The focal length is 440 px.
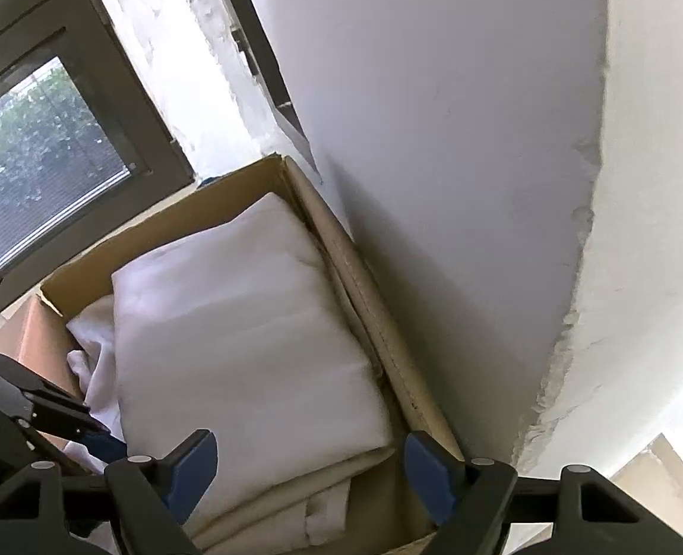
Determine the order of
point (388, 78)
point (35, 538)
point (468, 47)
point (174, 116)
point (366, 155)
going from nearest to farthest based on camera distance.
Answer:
point (35, 538), point (468, 47), point (388, 78), point (366, 155), point (174, 116)

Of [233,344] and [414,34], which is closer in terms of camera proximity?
[414,34]

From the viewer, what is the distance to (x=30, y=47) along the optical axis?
58.9 centimetres

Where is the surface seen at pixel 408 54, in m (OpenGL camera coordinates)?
(0.028, 0.089, -0.160)

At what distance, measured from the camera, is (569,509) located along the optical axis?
2.35 inches

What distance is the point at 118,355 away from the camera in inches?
11.47

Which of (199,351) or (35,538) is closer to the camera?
(35,538)

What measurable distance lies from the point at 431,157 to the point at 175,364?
0.200 metres

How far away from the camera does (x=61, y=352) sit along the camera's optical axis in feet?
1.103

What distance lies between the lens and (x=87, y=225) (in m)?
0.860

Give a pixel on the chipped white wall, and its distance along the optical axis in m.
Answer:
(442,142), 0.173 m

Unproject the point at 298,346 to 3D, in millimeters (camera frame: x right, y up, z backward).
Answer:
(-26, -41, -260)

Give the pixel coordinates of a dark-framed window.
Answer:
(21,166)

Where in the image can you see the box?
(419,386)

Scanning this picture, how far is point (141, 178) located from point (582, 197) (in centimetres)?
91.0

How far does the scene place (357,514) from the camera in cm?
20.7

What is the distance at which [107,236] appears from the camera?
2.923 ft

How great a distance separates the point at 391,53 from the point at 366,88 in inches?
1.80

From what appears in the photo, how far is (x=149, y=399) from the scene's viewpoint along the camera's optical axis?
0.258m

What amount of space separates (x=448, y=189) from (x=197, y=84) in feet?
2.214
